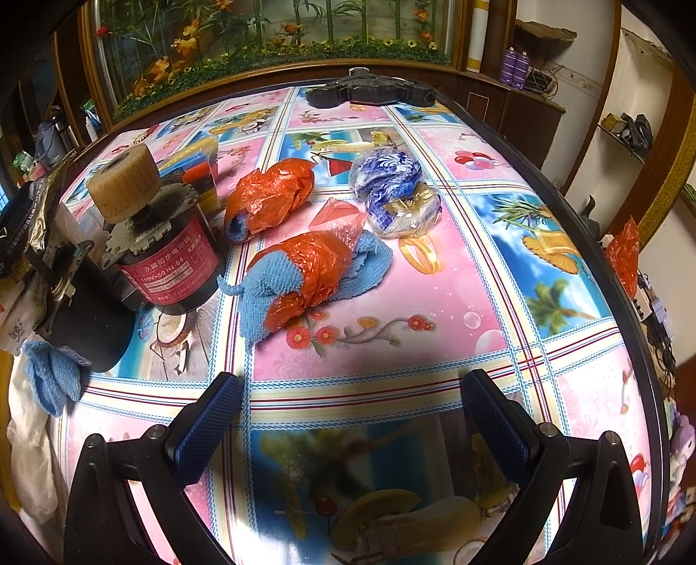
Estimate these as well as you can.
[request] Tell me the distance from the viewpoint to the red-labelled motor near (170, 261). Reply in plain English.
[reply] Looks like 11.0 centimeters.
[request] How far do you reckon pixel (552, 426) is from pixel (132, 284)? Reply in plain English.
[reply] I get 21.0 centimeters.
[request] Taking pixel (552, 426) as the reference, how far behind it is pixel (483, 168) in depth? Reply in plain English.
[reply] Around 15.6 centimeters, I think.
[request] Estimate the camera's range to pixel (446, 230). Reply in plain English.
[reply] The depth is 17.1 centimeters.
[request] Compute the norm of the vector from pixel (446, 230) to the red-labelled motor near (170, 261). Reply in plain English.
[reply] I get 16.6 centimeters.
